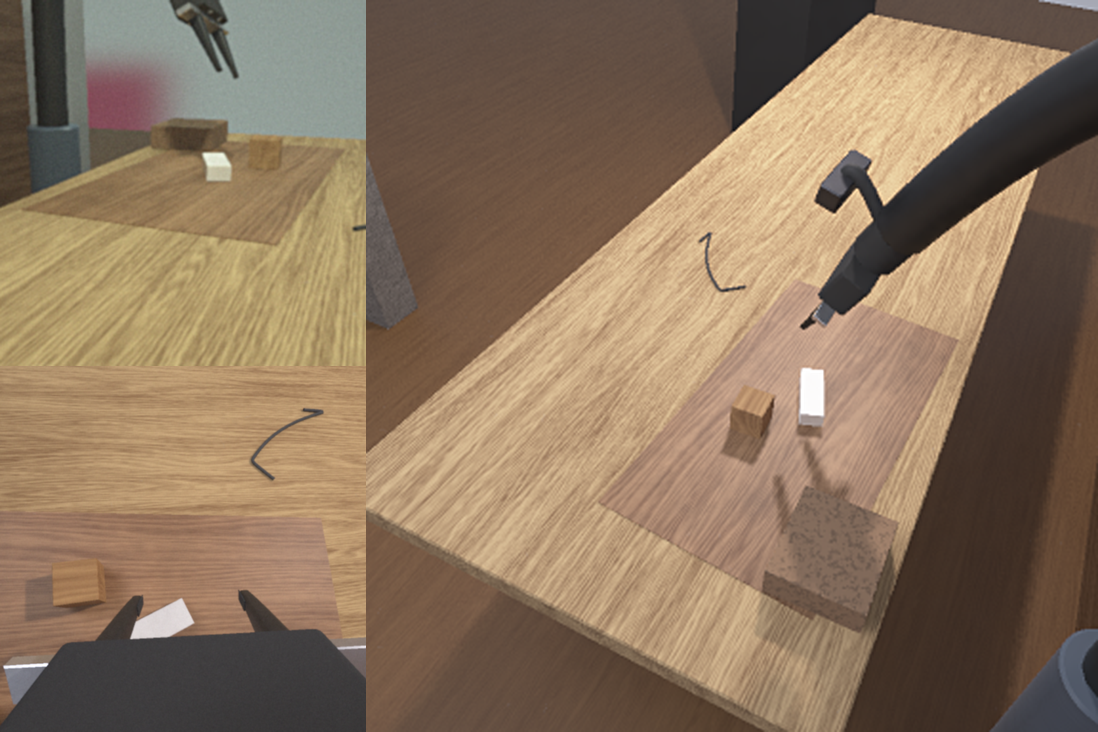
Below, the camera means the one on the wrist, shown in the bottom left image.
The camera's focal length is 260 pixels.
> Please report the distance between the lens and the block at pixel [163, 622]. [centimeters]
Somewhere near 24.8 cm.
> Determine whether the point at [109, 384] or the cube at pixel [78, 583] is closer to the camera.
The cube at pixel [78, 583].
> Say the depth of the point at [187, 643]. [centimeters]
Estimated at 8.2 cm.
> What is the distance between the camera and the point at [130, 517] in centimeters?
About 29.1 cm from the camera.
